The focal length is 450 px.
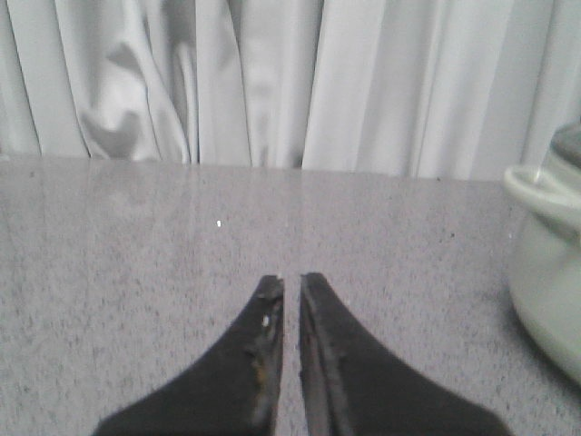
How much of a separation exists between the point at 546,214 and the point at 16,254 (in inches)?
16.55

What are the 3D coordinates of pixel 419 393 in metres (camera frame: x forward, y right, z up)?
(0.061, 0.017, -0.026)

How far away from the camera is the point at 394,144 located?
0.68 metres

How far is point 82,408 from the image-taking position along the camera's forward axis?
0.25 m

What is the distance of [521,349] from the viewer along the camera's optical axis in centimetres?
32.6

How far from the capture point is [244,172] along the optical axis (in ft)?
2.17

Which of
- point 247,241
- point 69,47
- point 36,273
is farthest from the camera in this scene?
point 69,47

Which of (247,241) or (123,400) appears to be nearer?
(123,400)

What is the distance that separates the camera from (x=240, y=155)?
2.244ft

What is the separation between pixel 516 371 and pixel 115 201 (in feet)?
1.44

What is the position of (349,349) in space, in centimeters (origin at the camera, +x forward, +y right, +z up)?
(7.6, 1.0, -2.5)

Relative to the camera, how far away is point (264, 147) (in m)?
0.69

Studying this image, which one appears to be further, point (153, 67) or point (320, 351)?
point (153, 67)

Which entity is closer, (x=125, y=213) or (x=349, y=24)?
(x=125, y=213)

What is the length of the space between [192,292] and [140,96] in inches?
15.12

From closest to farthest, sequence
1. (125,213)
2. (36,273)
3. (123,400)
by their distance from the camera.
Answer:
(123,400) → (36,273) → (125,213)

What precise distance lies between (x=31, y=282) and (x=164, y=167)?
1.020ft

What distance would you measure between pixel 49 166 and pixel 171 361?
17.70 inches

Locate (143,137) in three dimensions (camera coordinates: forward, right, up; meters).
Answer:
(0.663, -0.217, 0.092)

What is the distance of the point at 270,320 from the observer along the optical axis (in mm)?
88

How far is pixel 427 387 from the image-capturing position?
0.06 metres

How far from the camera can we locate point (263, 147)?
0.69m

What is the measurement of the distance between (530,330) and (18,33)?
0.67 meters
